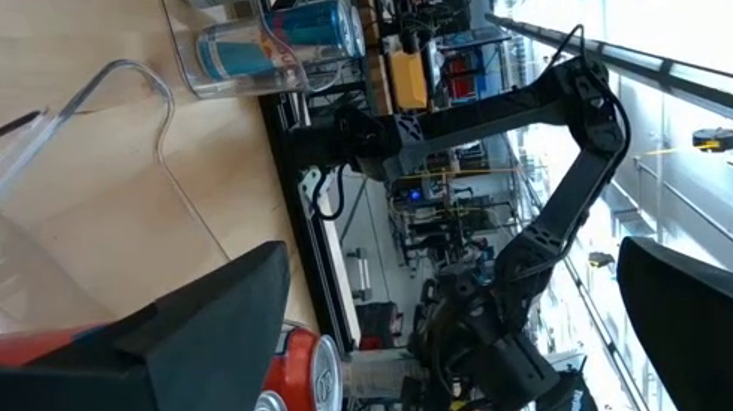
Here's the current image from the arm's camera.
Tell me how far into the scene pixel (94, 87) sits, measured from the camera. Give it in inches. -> 11.3
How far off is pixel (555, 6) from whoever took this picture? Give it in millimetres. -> 3855
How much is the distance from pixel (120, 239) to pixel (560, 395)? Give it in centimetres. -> 41.0
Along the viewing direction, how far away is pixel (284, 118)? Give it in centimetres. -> 54.8
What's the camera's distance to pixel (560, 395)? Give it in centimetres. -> 46.8
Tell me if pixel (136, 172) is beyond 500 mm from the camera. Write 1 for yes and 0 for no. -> 0
